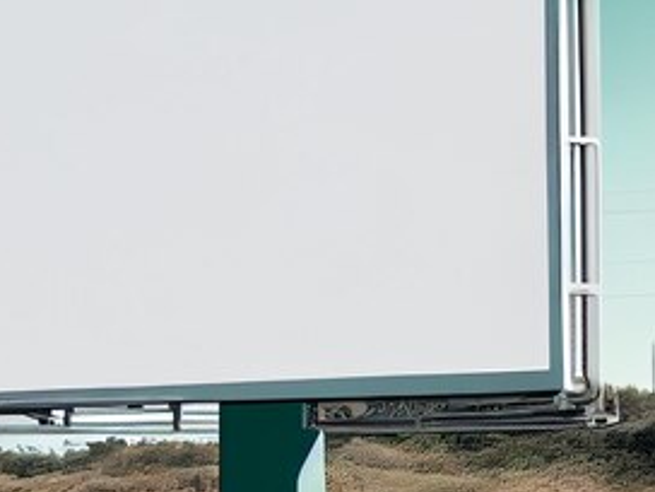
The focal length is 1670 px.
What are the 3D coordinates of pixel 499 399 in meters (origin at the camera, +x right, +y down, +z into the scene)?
(1.76, 1.57, 17.19)

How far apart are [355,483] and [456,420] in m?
48.7

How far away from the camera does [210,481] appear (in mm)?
71159

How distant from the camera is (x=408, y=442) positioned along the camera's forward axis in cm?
7190

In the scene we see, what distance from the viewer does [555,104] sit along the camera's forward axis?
1679cm

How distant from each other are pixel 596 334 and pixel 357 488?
48.9 m

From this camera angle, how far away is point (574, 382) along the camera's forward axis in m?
16.6

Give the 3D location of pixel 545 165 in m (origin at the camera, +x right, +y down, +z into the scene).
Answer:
(2.18, -0.81, 16.88)

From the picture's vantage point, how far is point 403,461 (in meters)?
69.1

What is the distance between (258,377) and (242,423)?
2.00ft

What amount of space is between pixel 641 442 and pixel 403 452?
10923 mm

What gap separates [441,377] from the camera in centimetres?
1753

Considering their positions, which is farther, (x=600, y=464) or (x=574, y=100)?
(x=600, y=464)

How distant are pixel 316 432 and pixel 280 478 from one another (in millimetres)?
670

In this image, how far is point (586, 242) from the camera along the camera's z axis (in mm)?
16868

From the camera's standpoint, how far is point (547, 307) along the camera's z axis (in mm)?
16808

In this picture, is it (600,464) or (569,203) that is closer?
(569,203)

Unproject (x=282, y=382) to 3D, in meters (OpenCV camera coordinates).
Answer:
(-0.50, 1.53, 18.79)

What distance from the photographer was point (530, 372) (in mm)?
16819

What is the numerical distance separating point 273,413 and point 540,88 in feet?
16.2
